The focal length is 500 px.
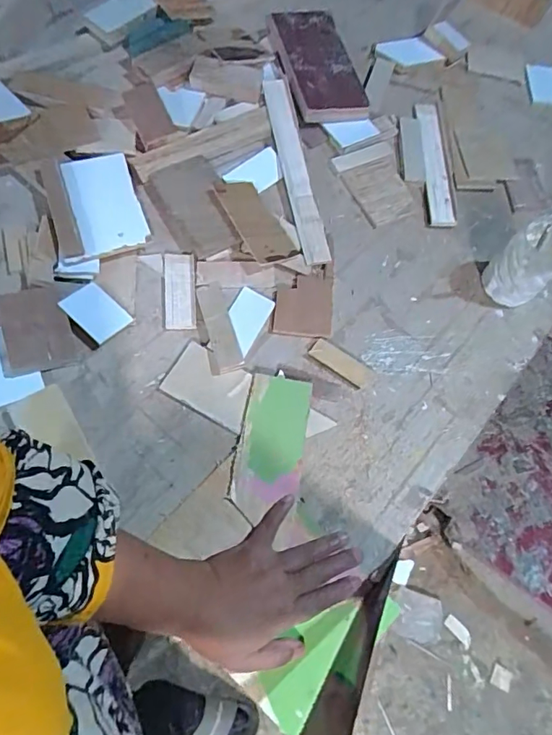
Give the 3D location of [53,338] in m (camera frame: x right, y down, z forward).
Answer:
(-0.228, -0.029, 0.510)

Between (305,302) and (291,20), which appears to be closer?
(305,302)

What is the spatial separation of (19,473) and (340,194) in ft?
1.615

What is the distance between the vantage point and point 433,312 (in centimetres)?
58.6

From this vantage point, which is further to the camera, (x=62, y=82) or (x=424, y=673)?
(x=424, y=673)

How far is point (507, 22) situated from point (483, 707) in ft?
4.192

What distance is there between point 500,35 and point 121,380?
78.1cm

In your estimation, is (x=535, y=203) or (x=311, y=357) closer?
(x=311, y=357)

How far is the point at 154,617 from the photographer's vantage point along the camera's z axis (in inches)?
15.03

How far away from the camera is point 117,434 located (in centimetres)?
49.8

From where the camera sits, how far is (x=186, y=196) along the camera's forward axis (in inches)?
22.68

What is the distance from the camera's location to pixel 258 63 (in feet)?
2.190

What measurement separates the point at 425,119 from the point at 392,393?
401 mm

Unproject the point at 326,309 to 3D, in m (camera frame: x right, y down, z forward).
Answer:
(0.057, -0.066, 0.567)

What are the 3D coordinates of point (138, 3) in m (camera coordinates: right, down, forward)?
(-0.190, -0.502, 0.685)

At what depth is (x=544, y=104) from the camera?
723 mm

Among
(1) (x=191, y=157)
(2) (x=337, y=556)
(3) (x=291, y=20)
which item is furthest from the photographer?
(3) (x=291, y=20)

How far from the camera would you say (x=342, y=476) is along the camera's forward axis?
506mm

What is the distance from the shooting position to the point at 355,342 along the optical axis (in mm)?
562

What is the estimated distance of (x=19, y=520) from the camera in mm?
288

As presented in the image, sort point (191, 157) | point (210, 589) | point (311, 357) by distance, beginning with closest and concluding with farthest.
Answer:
1. point (210, 589)
2. point (311, 357)
3. point (191, 157)

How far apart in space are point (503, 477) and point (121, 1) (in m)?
1.122

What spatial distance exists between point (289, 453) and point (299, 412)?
0.146 ft
